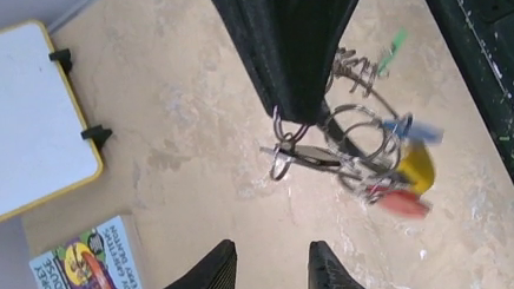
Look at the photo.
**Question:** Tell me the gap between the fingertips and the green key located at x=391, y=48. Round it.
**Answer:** Measured from the fingertips, the green key located at x=391, y=48 is 41 cm away.

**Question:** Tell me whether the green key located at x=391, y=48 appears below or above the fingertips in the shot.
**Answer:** The green key located at x=391, y=48 appears above the fingertips in the shot.

